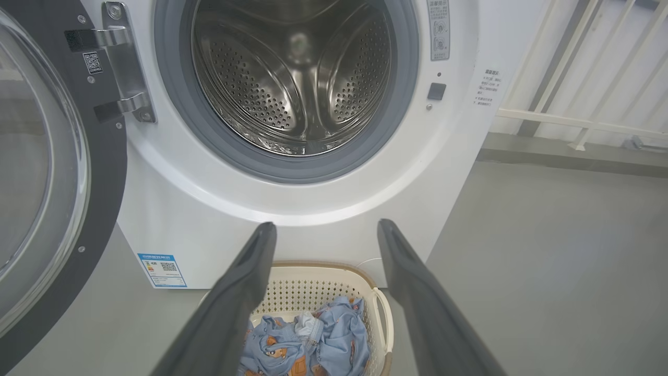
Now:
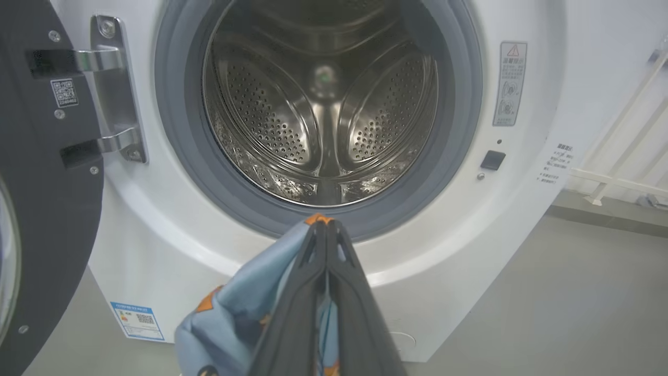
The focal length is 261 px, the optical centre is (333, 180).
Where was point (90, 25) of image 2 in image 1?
[101, 10]
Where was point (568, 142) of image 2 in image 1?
[494, 67]
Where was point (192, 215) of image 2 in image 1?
[198, 166]
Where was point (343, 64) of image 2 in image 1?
[314, 30]
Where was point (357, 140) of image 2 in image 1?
[337, 102]
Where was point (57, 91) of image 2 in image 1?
[87, 61]
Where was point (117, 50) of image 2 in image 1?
[124, 28]
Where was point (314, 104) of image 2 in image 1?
[293, 71]
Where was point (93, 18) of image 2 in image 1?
[103, 4]
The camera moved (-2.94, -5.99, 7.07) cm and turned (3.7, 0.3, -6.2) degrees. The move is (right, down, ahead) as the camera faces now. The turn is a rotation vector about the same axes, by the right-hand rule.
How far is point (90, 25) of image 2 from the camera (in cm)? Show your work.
Same point in image 1: (101, 10)
Lens distortion: too large to triangulate
Depth by eye ≈ 18.9 cm
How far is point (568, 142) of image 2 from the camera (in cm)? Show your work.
Same point in image 1: (494, 67)
Lens distortion: too large to triangulate
Depth by eye ≈ 27.4 cm
